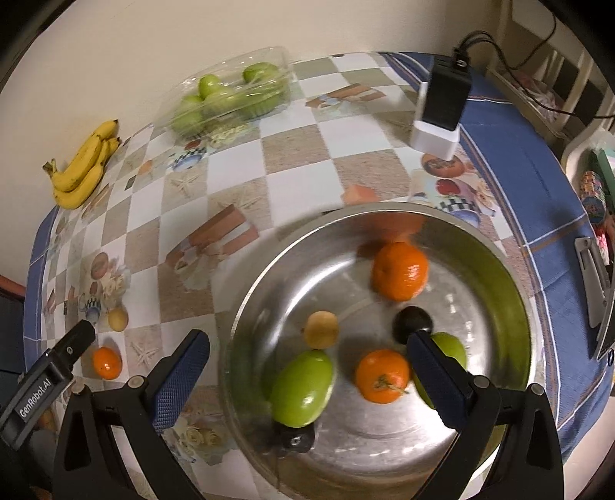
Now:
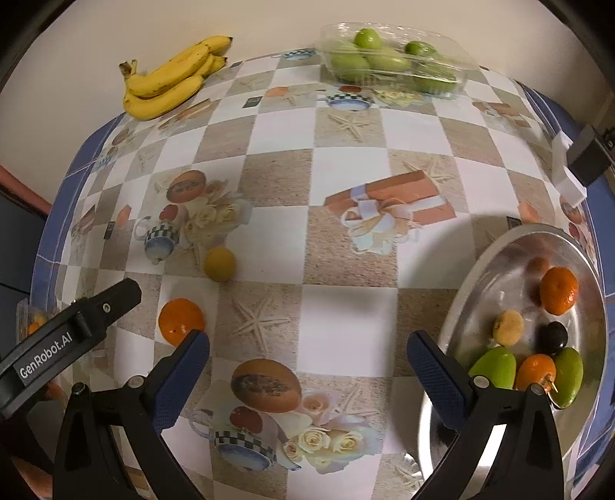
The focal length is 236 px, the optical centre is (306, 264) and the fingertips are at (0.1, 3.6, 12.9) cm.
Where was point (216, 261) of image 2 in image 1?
[116, 318]
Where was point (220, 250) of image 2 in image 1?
[119, 310]
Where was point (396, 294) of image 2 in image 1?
[214, 318]
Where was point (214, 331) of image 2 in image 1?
[127, 365]
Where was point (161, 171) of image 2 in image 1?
[86, 256]
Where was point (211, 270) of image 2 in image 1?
[114, 325]
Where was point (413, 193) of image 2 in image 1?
[223, 229]
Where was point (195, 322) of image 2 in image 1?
[111, 361]
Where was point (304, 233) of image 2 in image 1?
[157, 286]
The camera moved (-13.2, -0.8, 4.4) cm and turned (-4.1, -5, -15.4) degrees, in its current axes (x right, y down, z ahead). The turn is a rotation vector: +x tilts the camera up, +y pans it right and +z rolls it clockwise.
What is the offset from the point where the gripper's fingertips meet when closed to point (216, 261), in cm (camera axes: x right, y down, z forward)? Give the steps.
Match in image 1: (116, 318)
Lens distortion: too large to triangulate
Depth by eye: about 16.2 cm
Right of the camera: about -6.5 cm
Down from the camera: about -0.3 cm
Offset = (right, down, depth) - fingertips = (-6.5, -0.3, 16.2) - (0.1, 3.6, 12.9) = (-6.6, -3.9, 3.3) cm
Between the fingers? no
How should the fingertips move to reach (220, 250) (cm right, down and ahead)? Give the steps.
Match in image 1: (119, 310)
Lens distortion: too large to triangulate
Depth by eye: about 16.5 cm
Right of the camera: about -6.3 cm
Down from the camera: about -1.0 cm
Offset = (right, down, depth) - fingertips = (-6.3, -1.0, 16.5) - (0.1, 3.6, 12.9) = (-6.4, -4.6, 3.6) cm
Between the fingers? no
